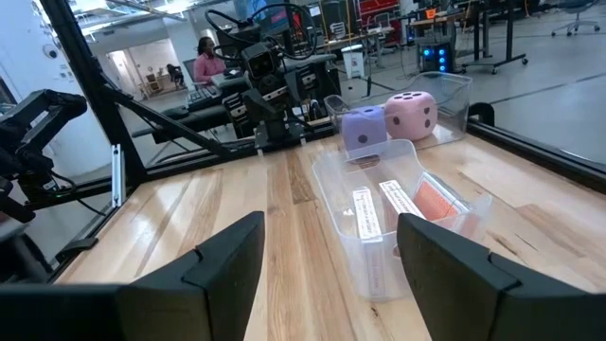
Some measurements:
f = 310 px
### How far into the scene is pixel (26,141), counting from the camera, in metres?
Approx. 0.696 m

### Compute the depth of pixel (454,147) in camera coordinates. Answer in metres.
Approx. 0.563 m

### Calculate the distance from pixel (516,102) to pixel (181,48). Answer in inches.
Approx. 165.1 in

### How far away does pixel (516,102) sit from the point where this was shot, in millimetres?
Approx. 3178 mm

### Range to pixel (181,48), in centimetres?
Approx. 428.1 cm

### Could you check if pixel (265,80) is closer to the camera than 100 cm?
Yes

